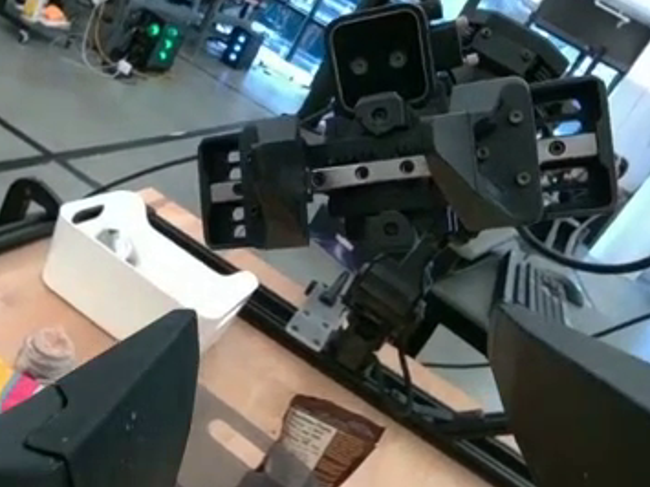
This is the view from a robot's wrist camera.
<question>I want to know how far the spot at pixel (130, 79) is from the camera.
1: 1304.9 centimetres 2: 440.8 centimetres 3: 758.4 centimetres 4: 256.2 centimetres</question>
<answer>2</answer>
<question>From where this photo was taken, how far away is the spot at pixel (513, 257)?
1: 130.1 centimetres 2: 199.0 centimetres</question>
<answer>1</answer>
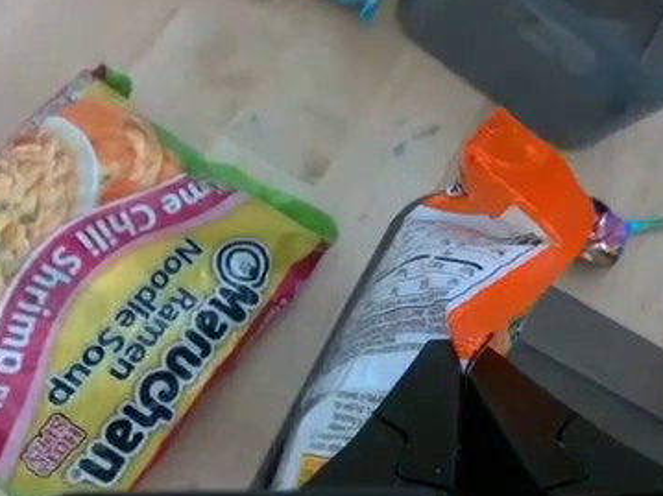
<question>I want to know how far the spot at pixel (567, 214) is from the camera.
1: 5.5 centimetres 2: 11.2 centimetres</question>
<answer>2</answer>
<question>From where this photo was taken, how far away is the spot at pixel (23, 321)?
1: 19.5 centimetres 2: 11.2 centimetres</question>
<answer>1</answer>
